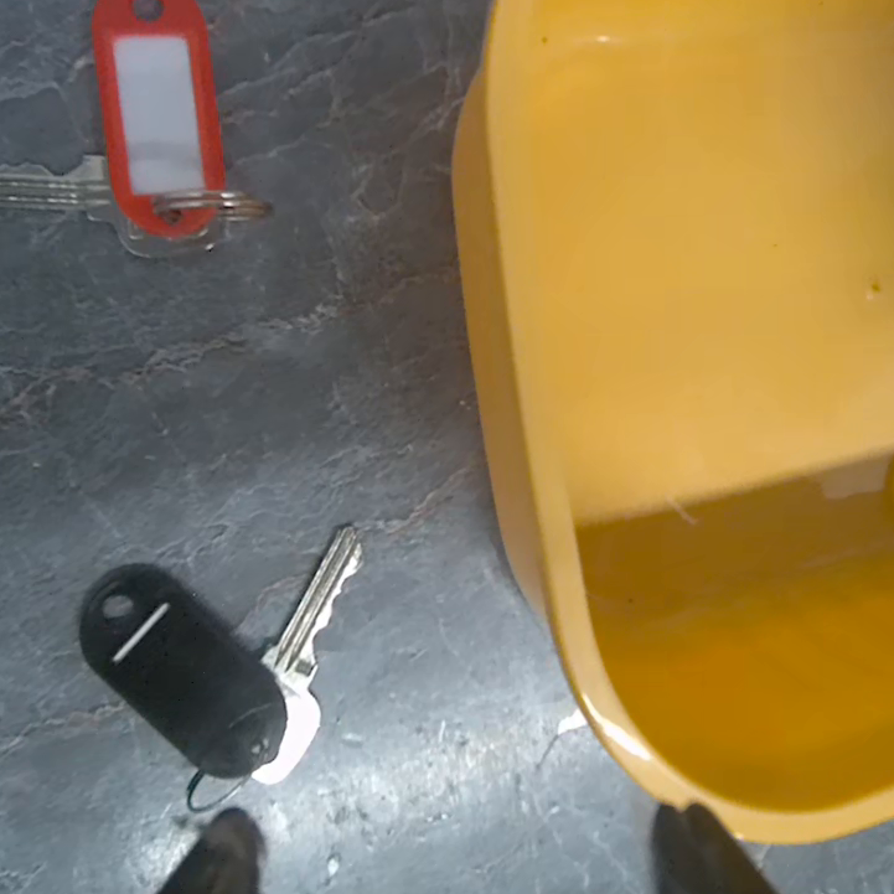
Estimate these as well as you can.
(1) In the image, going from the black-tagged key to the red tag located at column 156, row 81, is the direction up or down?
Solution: up
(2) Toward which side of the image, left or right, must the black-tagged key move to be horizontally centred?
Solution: right
